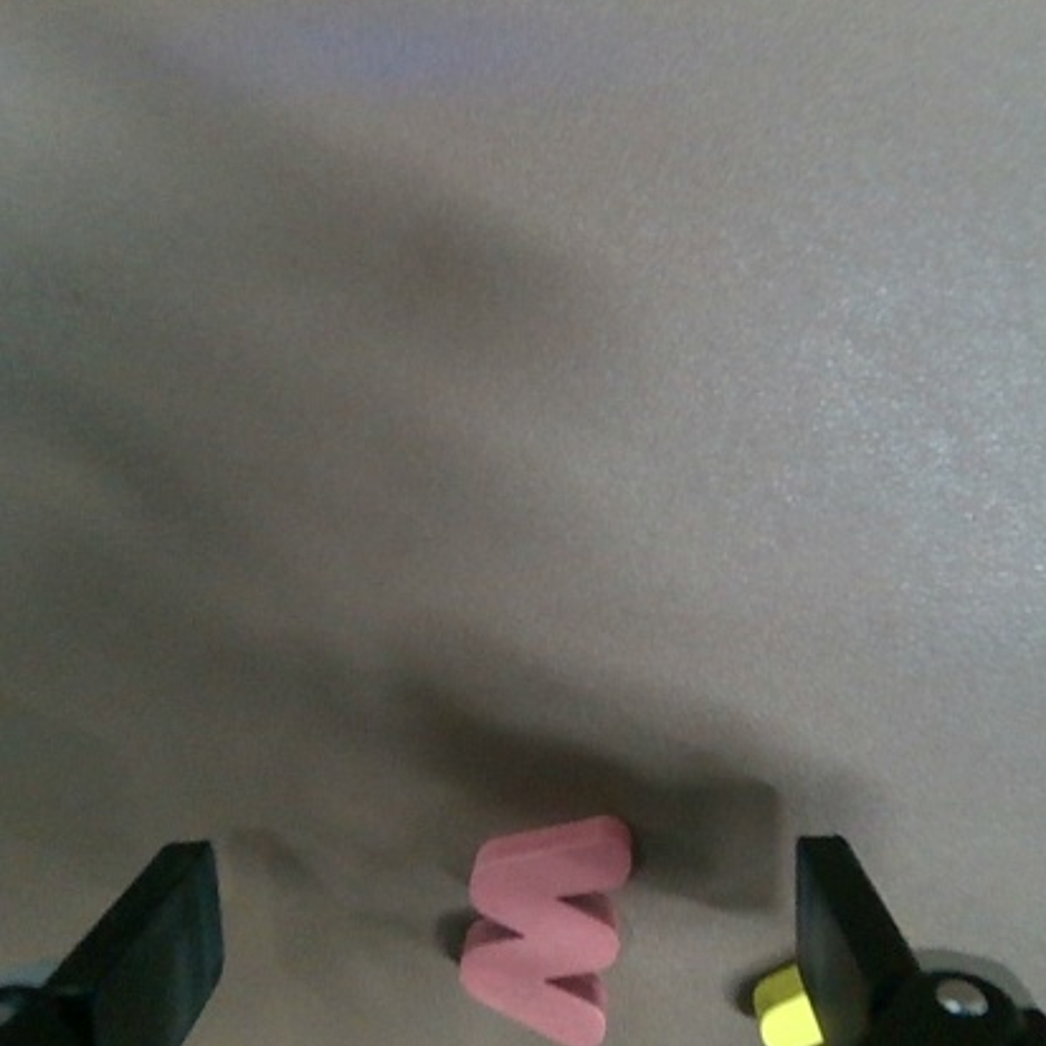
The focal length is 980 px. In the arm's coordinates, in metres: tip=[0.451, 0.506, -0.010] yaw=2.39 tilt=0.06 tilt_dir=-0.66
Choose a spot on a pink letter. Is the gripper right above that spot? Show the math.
Pink letter: at (548, 933)
Where the gripper would land: (508, 852)
Error right in the image: about 0.008 m
Error up in the image: about -0.005 m
Image right, in the arm's axes = (cos(yaw), sin(yaw)) = (cos(2.39), sin(2.39)) = (-0.731, 0.683)
Image up, in the arm's axes = (-sin(yaw), cos(yaw)) = (-0.683, -0.731)
Move = error right * image right + error up * image up = 0.008 * (-0.731, 0.683) + (-0.005) * (-0.683, -0.731) = (-0.002, 0.009) m
New position = tip + move = (0.451, 0.506) + (-0.002, 0.009) = (0.449, 0.515) m
Distance to move = sqrt((-0.002)^2 + 0.009^2) = 0.009 m
Lined up (within 0.02 m)? 0.009 < 0.02, so yes
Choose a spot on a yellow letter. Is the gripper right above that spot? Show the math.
Yellow letter: at (781, 1014)
Where the gripper would land: (508, 852)
Error right in the image: about 0.044 m
Error up in the image: about -0.021 m
Image right, in the arm's axes = (cos(yaw), sin(yaw)) = (cos(2.39), sin(2.39)) = (-0.731, 0.683)
Image up, in the arm's axes = (-sin(yaw), cos(yaw)) = (-0.683, -0.731)
Move = error right * image right + error up * image up = 0.044 * (-0.731, 0.683) + (-0.021) * (-0.683, -0.731) = (-0.018, 0.045) m
New position = tip + move = (0.451, 0.506) + (-0.018, 0.045) = (0.433, 0.551) m
Distance to move = sqrt((-0.018)^2 + 0.045^2) = 0.048 m
Lined up (within 0.02 m)? 0.048 >= 0.02, so no
